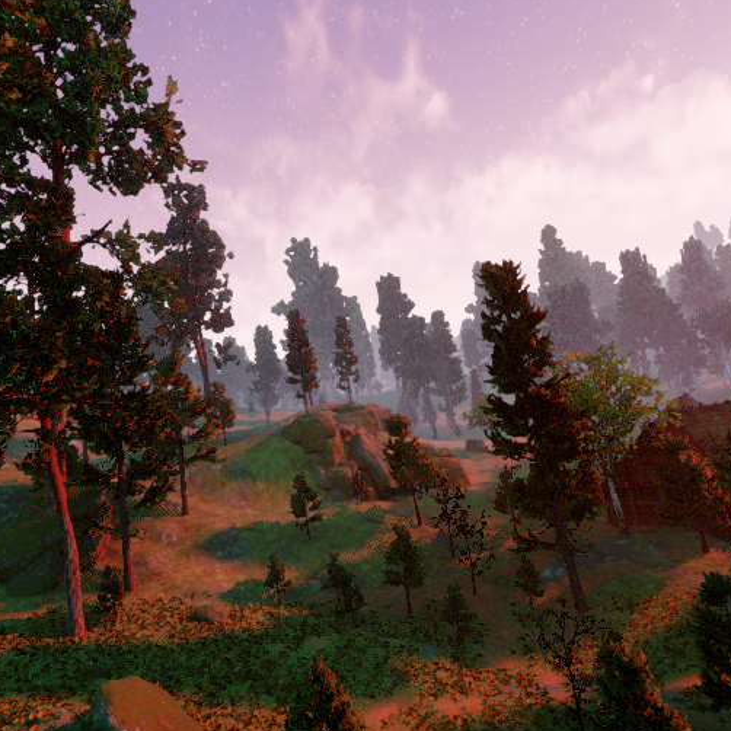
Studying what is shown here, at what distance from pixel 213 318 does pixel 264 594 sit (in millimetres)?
49860

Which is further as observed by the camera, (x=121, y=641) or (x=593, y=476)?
(x=593, y=476)

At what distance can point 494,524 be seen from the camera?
49640 mm

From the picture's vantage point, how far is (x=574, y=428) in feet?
102

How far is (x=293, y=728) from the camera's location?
15.8 metres

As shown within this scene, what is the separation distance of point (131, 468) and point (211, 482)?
19.9 metres

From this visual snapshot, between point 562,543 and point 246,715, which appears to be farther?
point 562,543

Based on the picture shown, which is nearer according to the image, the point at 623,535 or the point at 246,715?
the point at 246,715

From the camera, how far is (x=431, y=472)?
47.9 m

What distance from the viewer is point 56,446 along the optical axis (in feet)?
121

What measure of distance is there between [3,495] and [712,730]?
5283 centimetres

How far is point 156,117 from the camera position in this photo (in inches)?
1474

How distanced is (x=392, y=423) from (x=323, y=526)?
12535mm

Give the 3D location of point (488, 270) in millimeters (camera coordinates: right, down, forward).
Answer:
(8600, -6702, 33482)

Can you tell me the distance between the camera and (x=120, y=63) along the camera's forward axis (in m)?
34.6

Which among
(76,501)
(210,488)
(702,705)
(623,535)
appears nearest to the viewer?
(702,705)

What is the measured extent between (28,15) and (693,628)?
50.2 meters

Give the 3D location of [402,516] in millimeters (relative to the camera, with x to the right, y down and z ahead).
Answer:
(3839, 16312, 50416)

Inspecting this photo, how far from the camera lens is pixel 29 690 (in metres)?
21.3

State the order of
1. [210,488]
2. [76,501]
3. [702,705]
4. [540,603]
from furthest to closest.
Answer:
1. [210,488]
2. [76,501]
3. [540,603]
4. [702,705]

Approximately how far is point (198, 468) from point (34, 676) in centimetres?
3569

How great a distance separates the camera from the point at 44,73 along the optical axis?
31268mm

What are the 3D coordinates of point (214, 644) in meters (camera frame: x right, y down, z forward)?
(-9.13, 16.79, 27.54)
